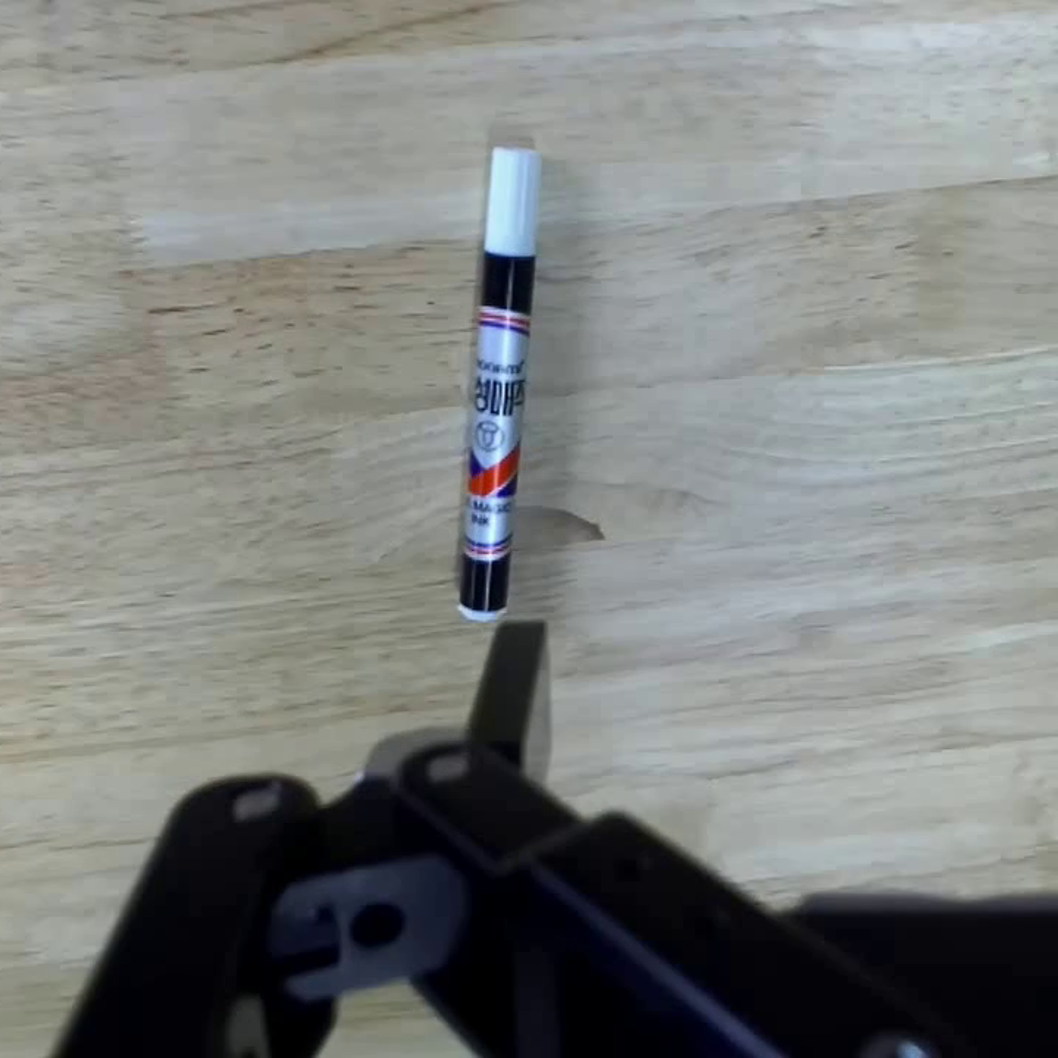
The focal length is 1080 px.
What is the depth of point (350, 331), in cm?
32.6
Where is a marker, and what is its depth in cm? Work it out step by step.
Location: (497, 382)
Edge pixels: (479, 620), (516, 147)
Size in the image = √((516 − 479)² + (620 − 147)²) = 474 px
Physical size ≈ 14.6 cm
Depth = focal length × physical size / size in the image = 1080 × 14.6 / 474 = 33.3 cm
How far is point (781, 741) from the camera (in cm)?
39.9
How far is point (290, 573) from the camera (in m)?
0.36
